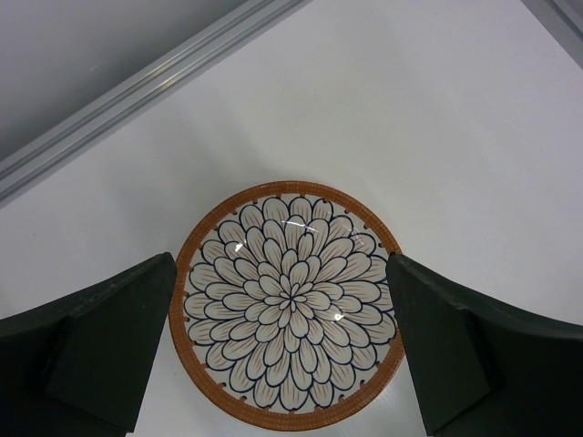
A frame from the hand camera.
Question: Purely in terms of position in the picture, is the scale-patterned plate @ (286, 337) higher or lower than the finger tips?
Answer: lower

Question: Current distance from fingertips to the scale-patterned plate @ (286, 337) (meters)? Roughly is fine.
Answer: 0.19

